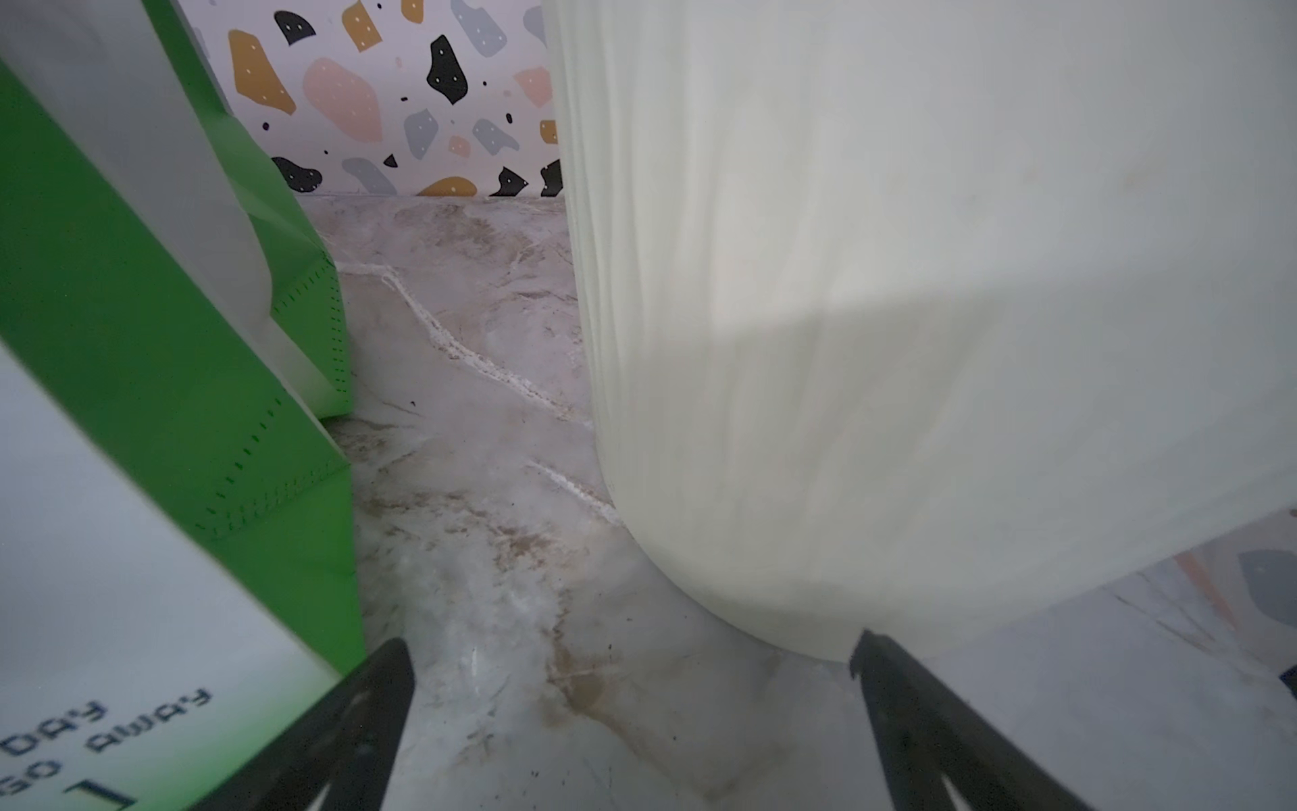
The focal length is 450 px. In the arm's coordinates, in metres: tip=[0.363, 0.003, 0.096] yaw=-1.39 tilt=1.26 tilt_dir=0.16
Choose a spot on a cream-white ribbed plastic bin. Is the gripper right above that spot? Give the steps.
Cream-white ribbed plastic bin: pixel (912, 281)
Spot straight below the gripper: (629, 749)
Gap right in the image ≈ 0.034 m
Gap up in the image ≈ 0.022 m
Image right, in the arm's axes = (cos(yaw), sin(yaw)) = (cos(-1.39), sin(-1.39)) = (0.180, -0.984)
Image up, in the arm's axes = (-sin(yaw), cos(yaw)) = (0.984, 0.180)
Move = gap right · image right + gap up · image up = 0.034 · (0.180, -0.984) + 0.022 · (0.984, 0.180) = (0.028, -0.029) m
Goal = tip + move = (0.363, 0.003) + (0.028, -0.029) = (0.391, -0.026) m
Length of the move = √(0.028² + (-0.029)²) = 0.040 m
Lined up (within 0.02 m)? 0.040 ≥ 0.02, so no
